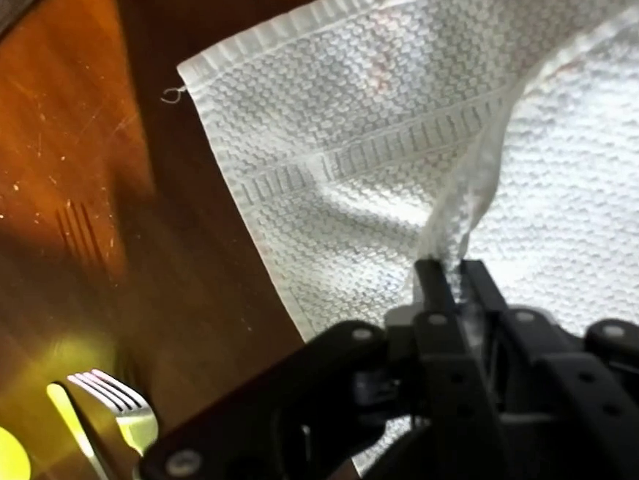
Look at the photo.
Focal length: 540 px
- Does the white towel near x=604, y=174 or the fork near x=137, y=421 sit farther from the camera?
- The fork
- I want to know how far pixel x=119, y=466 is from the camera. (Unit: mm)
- 354 mm
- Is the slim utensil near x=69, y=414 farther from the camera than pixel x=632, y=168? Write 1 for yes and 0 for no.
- 1
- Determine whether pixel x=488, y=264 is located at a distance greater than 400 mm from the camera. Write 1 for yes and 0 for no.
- 0
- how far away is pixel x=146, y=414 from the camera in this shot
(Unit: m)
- 0.328 m
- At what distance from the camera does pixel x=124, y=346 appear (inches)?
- 12.6 in
